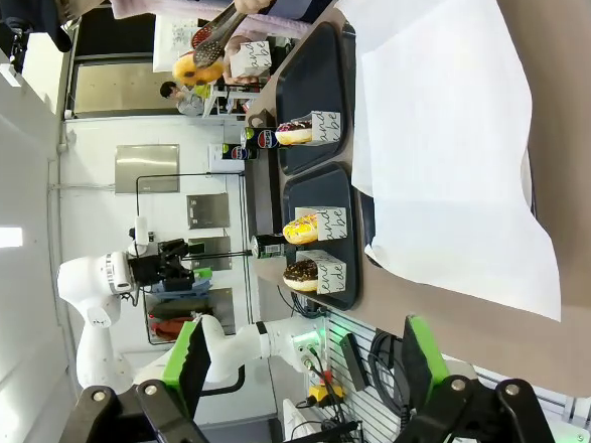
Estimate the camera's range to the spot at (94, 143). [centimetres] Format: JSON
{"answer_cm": 321}
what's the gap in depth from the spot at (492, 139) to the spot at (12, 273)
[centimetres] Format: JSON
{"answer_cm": 190}
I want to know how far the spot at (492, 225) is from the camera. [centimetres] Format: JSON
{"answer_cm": 31}
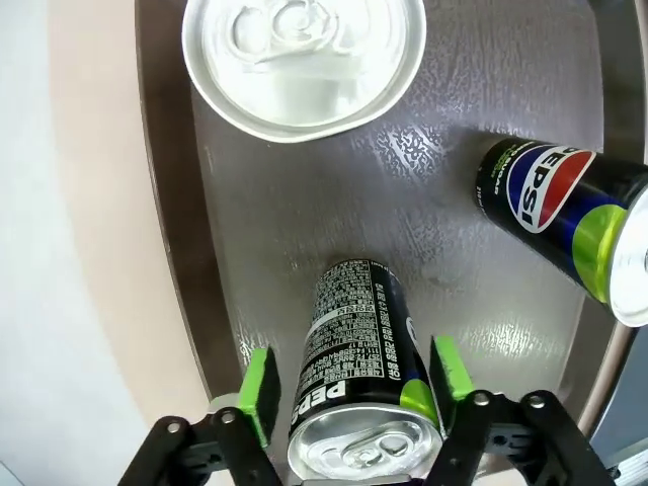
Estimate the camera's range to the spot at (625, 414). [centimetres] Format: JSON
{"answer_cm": 28}
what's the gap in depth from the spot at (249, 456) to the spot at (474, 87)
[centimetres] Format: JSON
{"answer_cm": 9}
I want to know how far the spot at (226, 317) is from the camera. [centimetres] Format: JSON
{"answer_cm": 23}
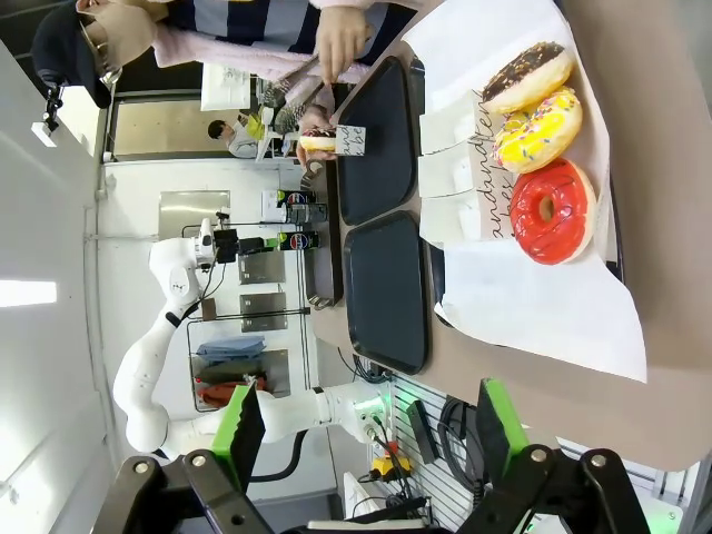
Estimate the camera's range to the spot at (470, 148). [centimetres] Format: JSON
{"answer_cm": 38}
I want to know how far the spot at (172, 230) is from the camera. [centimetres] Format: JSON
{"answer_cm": 333}
